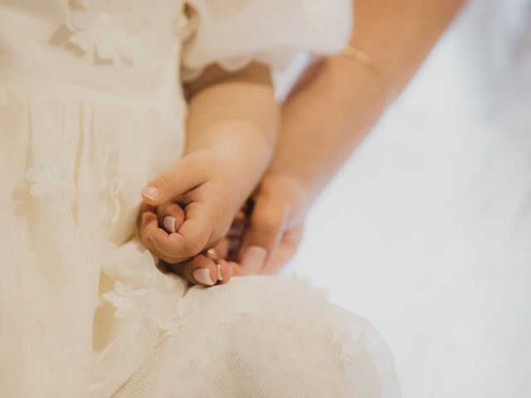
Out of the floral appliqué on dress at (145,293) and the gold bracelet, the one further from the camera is the gold bracelet.
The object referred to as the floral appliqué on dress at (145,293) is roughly 5.1 centimeters long.
